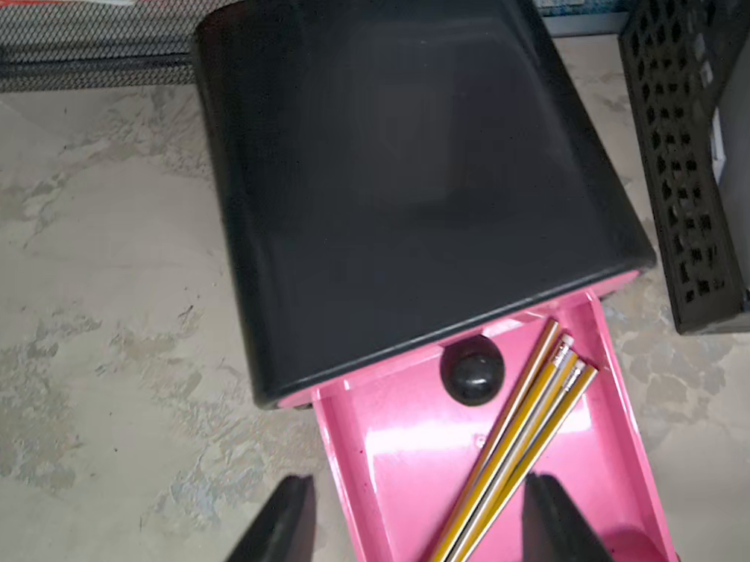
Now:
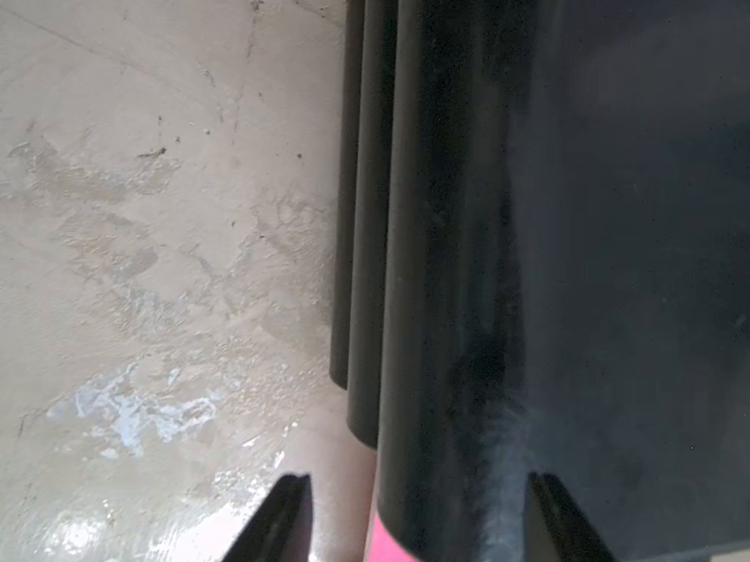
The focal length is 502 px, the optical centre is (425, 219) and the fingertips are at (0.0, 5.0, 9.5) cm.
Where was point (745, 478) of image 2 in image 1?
[482, 285]
